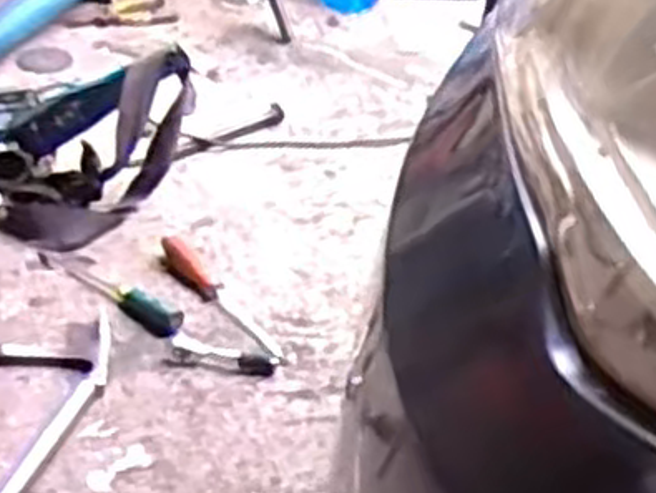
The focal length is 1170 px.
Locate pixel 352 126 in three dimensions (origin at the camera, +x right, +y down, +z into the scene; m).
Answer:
(0.040, -0.203, 2.000)

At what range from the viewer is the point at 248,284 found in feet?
5.155

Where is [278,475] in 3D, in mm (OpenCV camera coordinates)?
(-54, 246, 1245)

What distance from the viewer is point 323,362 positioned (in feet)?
4.679

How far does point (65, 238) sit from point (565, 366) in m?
1.343

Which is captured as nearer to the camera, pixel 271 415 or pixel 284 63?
pixel 271 415

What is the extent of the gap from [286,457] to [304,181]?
66.4cm

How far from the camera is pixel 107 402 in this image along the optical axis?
131.4cm

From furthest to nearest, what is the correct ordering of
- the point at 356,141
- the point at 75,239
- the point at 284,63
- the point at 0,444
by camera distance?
the point at 284,63 → the point at 356,141 → the point at 75,239 → the point at 0,444

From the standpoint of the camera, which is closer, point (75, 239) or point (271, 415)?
point (271, 415)

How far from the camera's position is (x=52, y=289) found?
150.1 centimetres

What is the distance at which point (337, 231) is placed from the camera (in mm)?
1695

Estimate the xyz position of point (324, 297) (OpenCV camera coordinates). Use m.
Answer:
(-0.006, 0.068, 1.544)

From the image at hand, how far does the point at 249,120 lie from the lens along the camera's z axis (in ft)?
6.533

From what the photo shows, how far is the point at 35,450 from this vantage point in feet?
4.074

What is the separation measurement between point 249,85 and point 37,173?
53.8cm

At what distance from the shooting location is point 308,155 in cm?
191.4

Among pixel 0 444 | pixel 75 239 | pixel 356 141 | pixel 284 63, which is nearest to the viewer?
pixel 0 444

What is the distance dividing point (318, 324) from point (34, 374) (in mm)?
368

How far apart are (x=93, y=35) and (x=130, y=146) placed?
0.561 meters

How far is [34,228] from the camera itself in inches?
62.33

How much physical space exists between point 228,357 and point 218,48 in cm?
92.2

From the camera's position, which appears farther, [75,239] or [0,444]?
[75,239]
